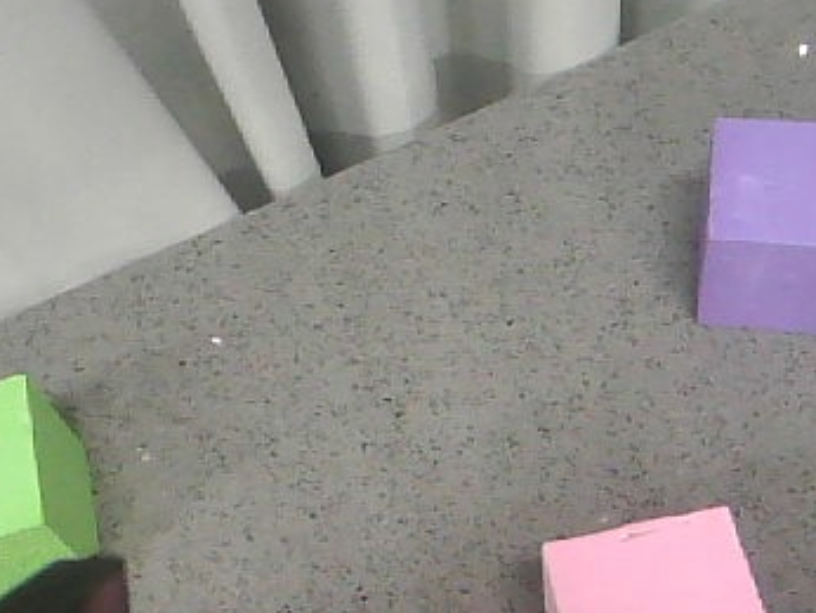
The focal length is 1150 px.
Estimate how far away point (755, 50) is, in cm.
55.0
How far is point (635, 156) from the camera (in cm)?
52.2
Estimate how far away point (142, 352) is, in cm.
48.5
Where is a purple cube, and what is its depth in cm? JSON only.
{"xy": [793, 232], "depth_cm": 42.2}
